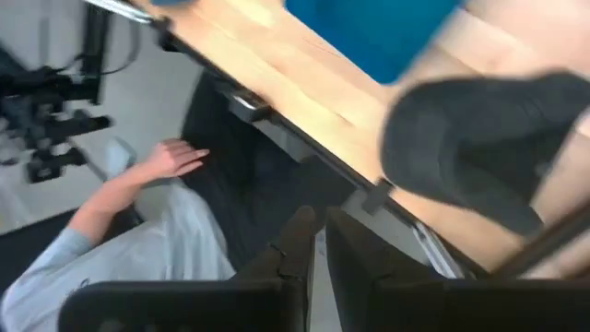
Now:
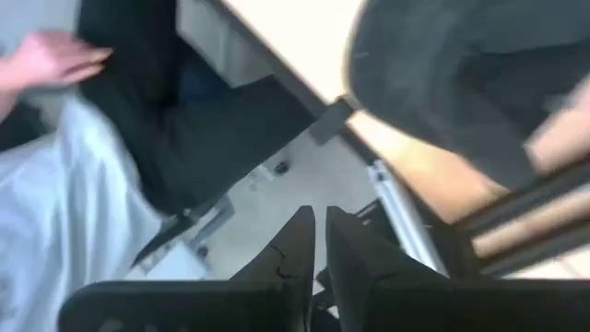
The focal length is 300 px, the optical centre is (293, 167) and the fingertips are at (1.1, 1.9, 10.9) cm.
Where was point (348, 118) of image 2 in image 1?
[389, 193]
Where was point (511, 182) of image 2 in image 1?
[526, 231]
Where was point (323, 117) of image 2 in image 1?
[370, 194]
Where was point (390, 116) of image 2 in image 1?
[419, 189]
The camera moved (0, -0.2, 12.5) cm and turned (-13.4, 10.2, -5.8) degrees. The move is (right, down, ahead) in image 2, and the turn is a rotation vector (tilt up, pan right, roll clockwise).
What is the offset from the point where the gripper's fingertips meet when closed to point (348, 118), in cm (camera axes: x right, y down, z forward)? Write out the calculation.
Match in image 1: (389, 193)
Lens distortion: small, but there's too little parallax to triangulate reliably
Depth ≈ 33.4 cm
Right of the camera = (x − centre x) × depth ÷ focal length = (348 − 293) × 33.4 ÷ 300 = 6.1 cm
Down from the camera = (y − centre y) × depth ÷ focal length = (118 − 167) × 33.4 ÷ 300 = -5.5 cm
From the fingertips = (right, down, depth) − fingertips = (6.1, -5.5, 33.4) − (1.1, 1.9, 10.9) = (5.0, -7.4, 22.5) cm
Between the fingers? no
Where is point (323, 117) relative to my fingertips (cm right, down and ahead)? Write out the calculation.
Match in image 1: (370, 194)
Lens distortion: small, but there's too little parallax to triangulate reliably
Depth ≈ 34.4 cm
Right of the camera = (x − centre x) × depth ÷ focal length = (323 − 293) × 34.4 ÷ 300 = 3.4 cm
Down from the camera = (y − centre y) × depth ÷ focal length = (117 − 167) × 34.4 ÷ 300 = -5.7 cm
From the fingertips = (right, down, depth) − fingertips = (3.4, -5.7, 34.4) − (1.1, 1.9, 10.9) = (2.3, -7.6, 23.5) cm
Between the fingers? no
